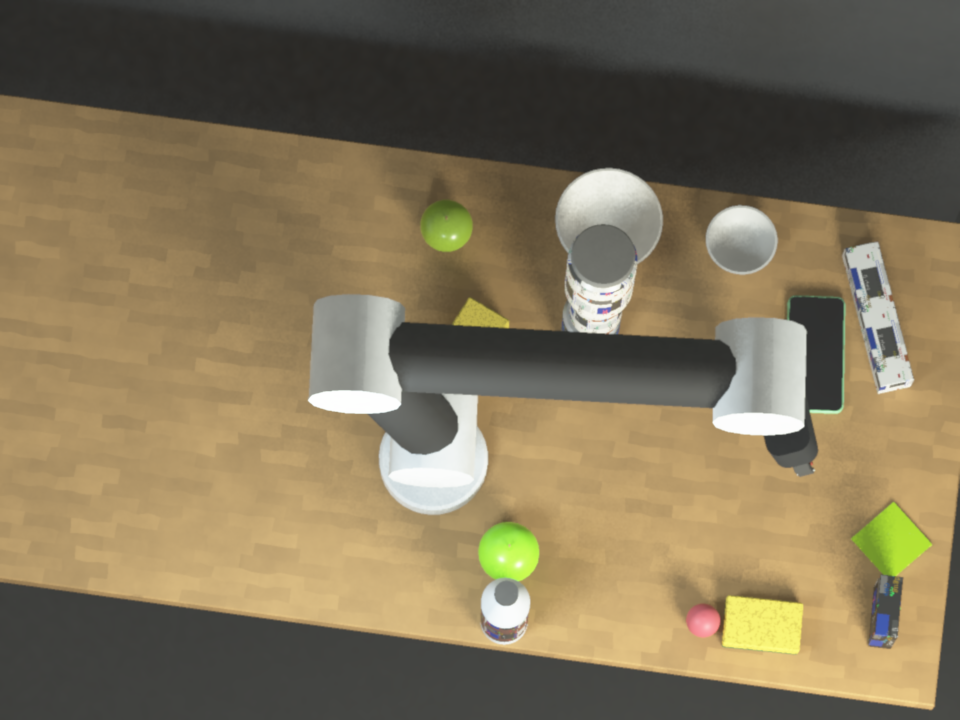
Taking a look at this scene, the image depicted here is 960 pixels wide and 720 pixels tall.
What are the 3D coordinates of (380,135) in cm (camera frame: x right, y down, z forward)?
(-14.4, -32.5, 584.0)

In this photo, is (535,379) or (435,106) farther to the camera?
(435,106)

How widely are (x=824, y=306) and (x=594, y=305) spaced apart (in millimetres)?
432

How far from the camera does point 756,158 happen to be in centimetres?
570.1

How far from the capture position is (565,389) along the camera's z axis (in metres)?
4.643

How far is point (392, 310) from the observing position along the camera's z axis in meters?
4.629

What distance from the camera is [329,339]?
461.1cm

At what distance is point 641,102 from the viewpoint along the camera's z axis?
5.530 metres

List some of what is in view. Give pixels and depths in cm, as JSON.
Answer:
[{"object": "tile", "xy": [891, 541], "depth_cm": 515.3}, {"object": "box", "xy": [877, 317], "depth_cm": 519.1}]

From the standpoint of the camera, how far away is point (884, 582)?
5.058 meters

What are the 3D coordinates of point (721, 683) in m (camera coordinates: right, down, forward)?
(0.361, 0.483, 6.028)

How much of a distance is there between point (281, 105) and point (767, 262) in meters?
0.888

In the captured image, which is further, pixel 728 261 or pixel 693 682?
pixel 693 682

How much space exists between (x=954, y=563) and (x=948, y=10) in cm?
130.2

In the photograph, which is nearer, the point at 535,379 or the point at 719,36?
the point at 535,379

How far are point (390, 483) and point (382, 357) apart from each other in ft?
1.804

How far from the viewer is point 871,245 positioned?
5.215m

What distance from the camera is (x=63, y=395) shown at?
5.193 m
